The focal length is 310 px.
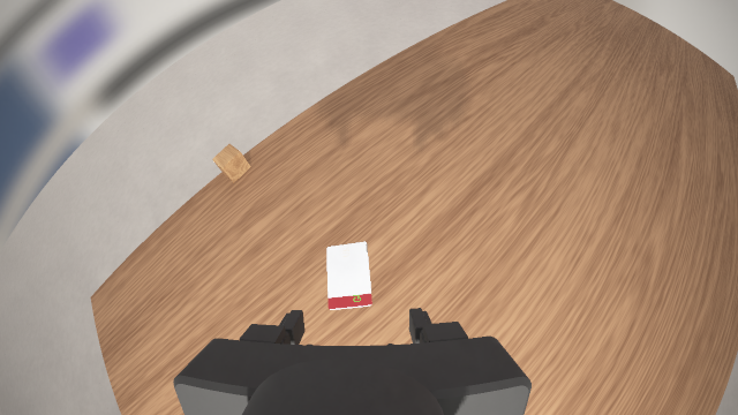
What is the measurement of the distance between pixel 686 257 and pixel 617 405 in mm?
257

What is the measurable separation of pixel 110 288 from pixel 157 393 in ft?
0.800

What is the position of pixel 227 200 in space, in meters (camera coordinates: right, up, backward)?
(-0.238, 0.013, -0.476)

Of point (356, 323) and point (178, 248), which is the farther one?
point (178, 248)

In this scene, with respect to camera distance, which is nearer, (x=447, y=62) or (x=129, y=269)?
(x=129, y=269)

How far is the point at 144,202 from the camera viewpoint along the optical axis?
1.909 metres

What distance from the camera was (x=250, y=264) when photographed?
15.88 inches

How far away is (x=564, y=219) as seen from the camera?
1.183 ft

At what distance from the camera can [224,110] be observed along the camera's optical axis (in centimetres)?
231.8

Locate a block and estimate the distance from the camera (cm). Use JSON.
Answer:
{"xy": [232, 163], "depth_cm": 47.0}

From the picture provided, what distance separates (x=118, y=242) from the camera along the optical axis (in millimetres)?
1747

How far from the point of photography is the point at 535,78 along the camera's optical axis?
1.721ft

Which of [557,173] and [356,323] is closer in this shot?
[356,323]

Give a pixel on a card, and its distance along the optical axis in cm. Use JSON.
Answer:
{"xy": [348, 277], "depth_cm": 37.1}

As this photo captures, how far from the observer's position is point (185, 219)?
47.1cm

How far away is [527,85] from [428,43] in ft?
0.857

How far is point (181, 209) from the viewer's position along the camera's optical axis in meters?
0.486

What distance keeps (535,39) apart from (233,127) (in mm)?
2135

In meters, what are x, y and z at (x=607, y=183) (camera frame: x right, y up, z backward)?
(0.372, 0.037, -0.375)
